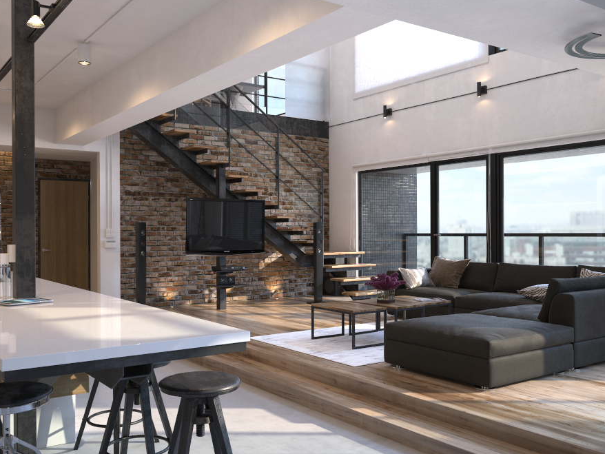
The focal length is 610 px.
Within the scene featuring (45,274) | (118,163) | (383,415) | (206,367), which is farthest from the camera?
(45,274)

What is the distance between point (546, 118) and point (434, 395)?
449cm

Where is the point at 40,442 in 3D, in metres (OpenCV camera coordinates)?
(-1.53, 1.27, 3.54)

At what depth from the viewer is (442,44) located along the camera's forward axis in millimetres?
8475

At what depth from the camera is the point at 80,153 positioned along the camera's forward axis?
27.3 feet

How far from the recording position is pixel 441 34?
27.9 ft

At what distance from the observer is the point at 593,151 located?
6.86m

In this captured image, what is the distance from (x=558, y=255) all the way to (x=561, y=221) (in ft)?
1.29

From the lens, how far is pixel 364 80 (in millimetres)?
9774

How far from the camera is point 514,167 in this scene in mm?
7668

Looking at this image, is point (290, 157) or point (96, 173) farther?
point (96, 173)

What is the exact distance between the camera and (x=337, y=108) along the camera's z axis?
1032 centimetres

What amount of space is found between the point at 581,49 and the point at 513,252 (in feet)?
15.8

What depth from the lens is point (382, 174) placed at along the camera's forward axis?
9558 millimetres

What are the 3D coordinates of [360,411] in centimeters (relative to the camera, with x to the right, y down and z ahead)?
(37, 119, 394)

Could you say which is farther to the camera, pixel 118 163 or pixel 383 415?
pixel 118 163

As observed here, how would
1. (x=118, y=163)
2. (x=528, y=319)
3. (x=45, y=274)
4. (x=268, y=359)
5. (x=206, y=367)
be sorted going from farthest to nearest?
1. (x=45, y=274)
2. (x=118, y=163)
3. (x=206, y=367)
4. (x=268, y=359)
5. (x=528, y=319)

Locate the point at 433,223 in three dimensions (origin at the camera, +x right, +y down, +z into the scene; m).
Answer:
(1.85, -0.05, 8.69)

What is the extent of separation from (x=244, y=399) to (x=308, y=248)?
5.75 metres

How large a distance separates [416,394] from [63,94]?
17.4 feet

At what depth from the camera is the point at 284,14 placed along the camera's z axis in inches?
142

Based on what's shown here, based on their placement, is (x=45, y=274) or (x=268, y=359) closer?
(x=268, y=359)

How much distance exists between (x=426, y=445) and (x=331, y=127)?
24.9ft
